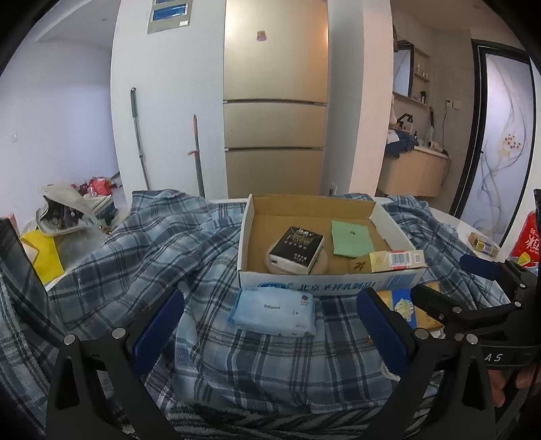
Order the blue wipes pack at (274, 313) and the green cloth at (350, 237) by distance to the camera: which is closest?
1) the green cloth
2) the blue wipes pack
2)
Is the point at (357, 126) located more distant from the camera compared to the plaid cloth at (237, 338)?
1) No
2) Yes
2)
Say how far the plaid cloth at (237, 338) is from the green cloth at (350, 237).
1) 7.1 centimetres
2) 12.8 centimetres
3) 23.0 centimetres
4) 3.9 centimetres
3)
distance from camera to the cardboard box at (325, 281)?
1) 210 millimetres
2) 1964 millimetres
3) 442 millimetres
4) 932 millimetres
1)
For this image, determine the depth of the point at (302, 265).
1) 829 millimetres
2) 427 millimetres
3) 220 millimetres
3)
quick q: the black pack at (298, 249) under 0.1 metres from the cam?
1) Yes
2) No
2)
